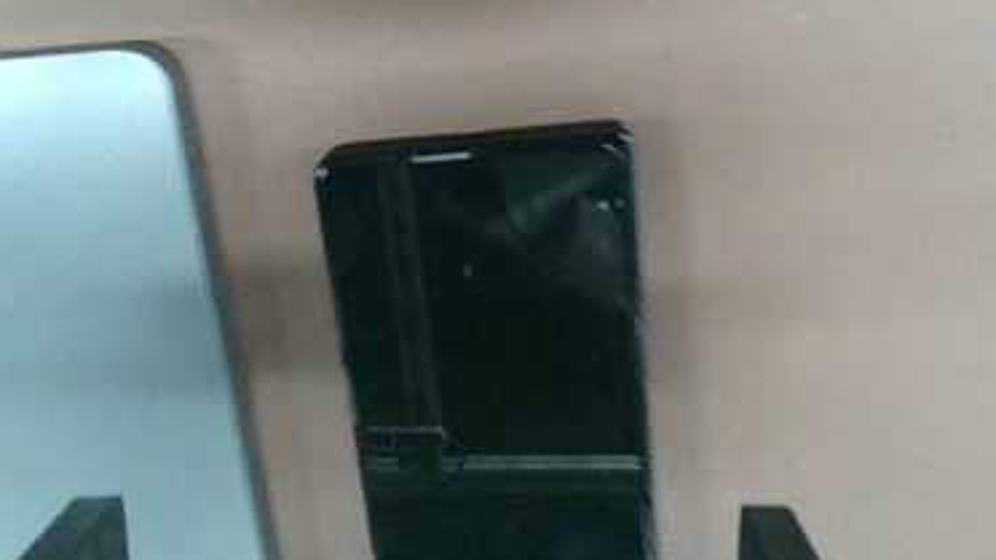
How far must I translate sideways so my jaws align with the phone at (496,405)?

Right by 0.8 cm.

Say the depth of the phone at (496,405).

Around 23.7 cm.

